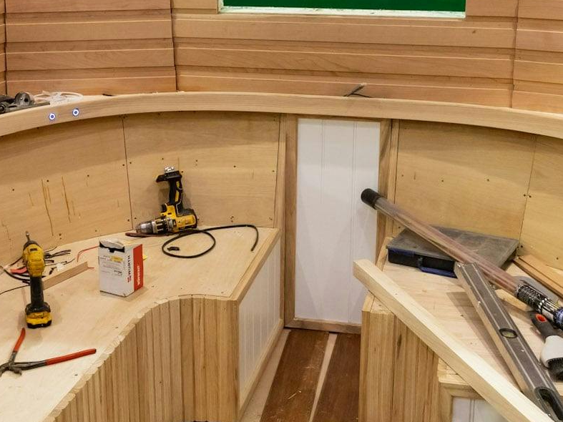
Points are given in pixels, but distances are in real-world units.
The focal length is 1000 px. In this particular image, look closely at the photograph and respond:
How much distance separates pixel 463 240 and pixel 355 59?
0.93 m

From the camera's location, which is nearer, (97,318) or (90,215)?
(97,318)

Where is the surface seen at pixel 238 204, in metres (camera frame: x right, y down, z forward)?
(-0.21, -0.04, 4.79)

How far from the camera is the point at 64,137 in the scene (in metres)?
4.46

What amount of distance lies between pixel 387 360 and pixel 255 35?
1.57 m

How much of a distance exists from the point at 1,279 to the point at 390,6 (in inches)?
83.0

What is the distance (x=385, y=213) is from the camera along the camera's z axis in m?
4.56

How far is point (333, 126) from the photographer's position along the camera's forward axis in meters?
4.63

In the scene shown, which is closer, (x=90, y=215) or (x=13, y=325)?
(x=13, y=325)

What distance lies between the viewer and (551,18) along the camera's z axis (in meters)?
4.08

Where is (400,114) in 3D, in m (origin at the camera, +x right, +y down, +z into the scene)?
(0.53, -0.44, 4.48)

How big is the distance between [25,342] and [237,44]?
1740 mm

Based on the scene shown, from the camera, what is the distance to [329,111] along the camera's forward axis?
15.0ft

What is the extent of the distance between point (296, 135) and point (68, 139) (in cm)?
106

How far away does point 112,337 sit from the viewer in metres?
3.64

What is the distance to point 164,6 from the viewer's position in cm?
448

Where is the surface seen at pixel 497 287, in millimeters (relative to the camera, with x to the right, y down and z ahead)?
(857, 302, 4035)

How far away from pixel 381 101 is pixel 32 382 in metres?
2.04

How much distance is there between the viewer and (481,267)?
4.05 meters

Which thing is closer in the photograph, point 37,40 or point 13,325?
point 13,325

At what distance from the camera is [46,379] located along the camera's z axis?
331cm
